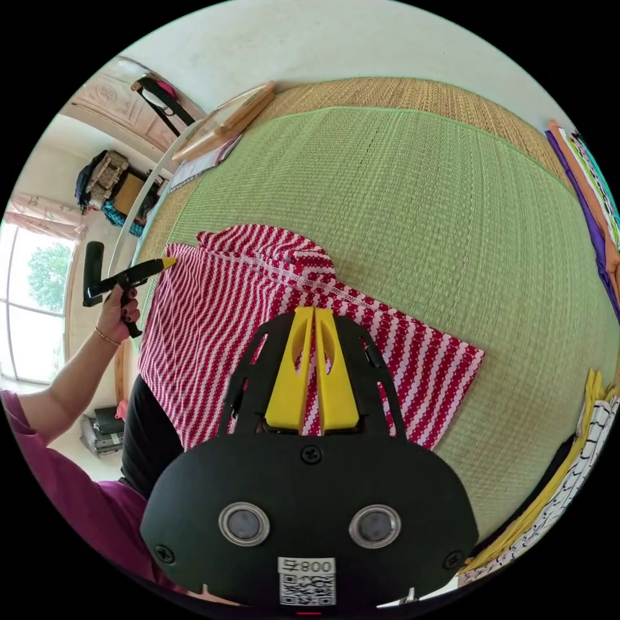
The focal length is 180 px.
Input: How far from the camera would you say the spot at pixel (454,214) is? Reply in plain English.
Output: Along the camera's viewing axis, the spot at pixel (454,214) is 162 millimetres out.
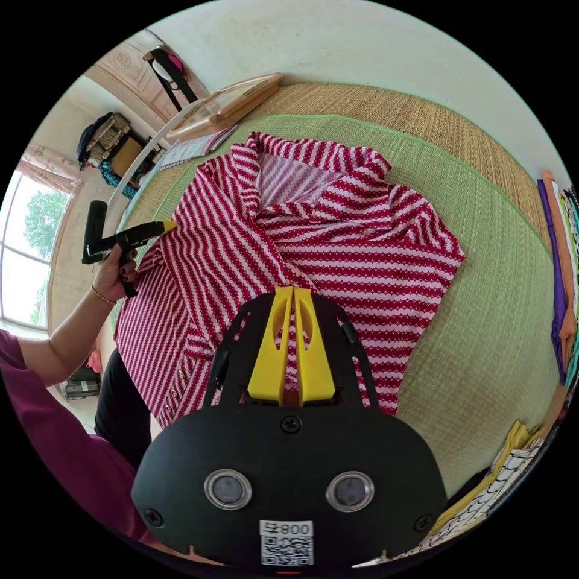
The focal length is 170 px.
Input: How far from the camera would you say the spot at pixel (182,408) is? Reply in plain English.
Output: Along the camera's viewing axis, the spot at pixel (182,408) is 229 millimetres out.
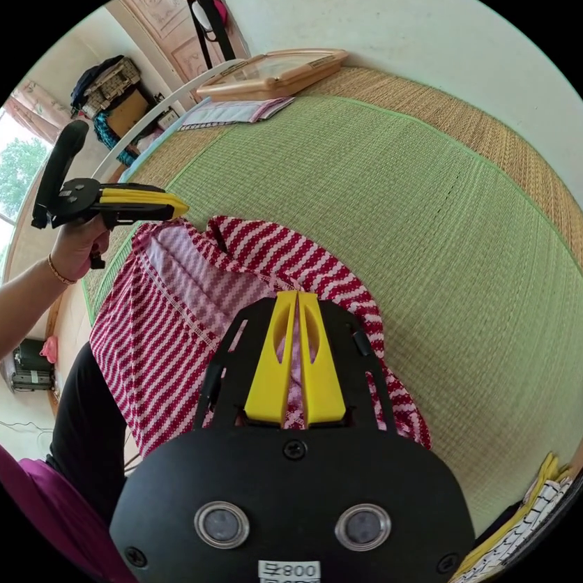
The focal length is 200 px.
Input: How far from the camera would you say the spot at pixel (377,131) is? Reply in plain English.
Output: Along the camera's viewing axis, the spot at pixel (377,131) is 266 millimetres out.
